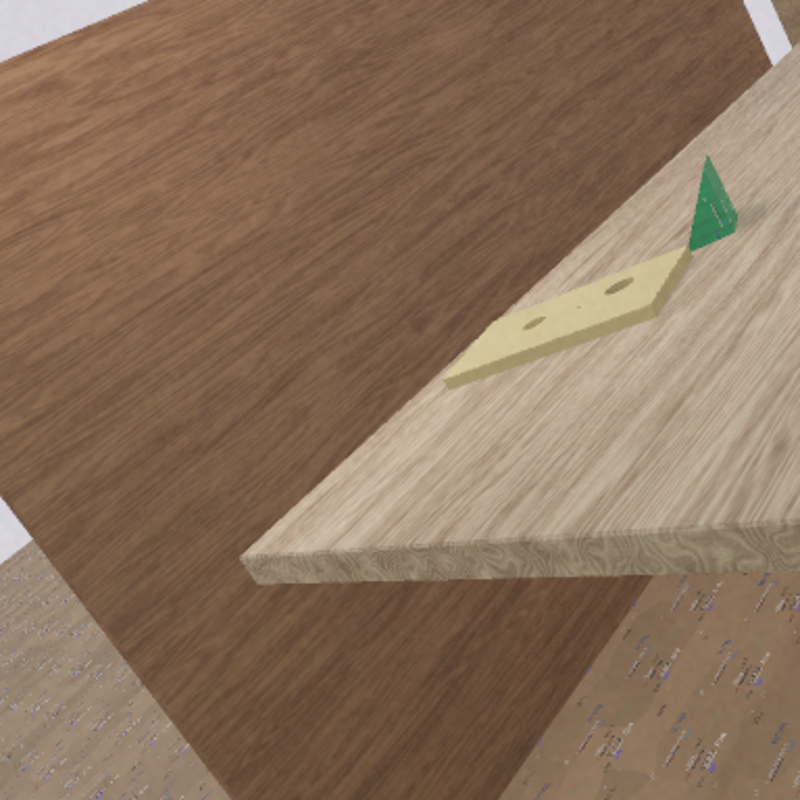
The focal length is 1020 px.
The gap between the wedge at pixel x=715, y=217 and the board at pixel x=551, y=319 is 0.7in.
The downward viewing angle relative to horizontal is 14 deg.
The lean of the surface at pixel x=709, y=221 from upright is 0 deg.
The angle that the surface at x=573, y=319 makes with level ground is 1 deg.
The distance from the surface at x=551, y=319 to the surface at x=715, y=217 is 6.5in.
